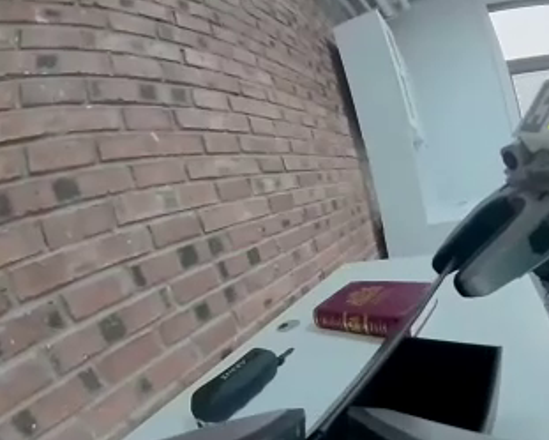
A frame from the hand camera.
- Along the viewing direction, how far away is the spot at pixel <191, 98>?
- ~25.0 in
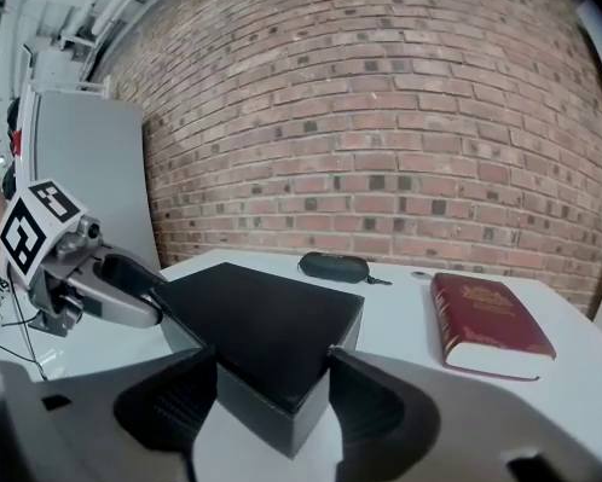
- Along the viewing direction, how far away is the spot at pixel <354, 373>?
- ~2.6 in
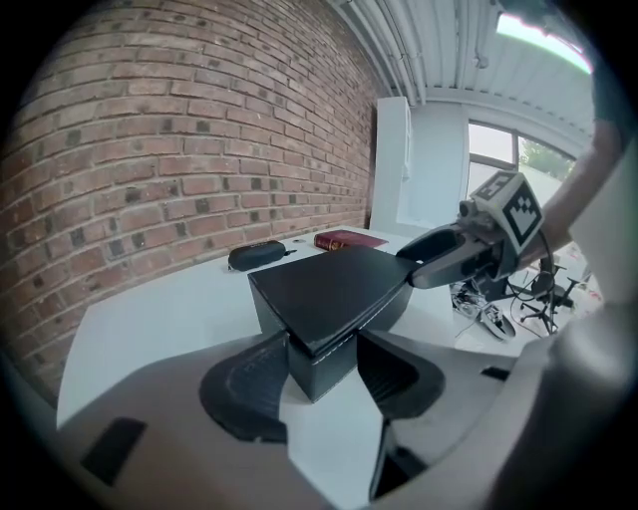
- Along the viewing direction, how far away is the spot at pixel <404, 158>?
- ~40.5 in
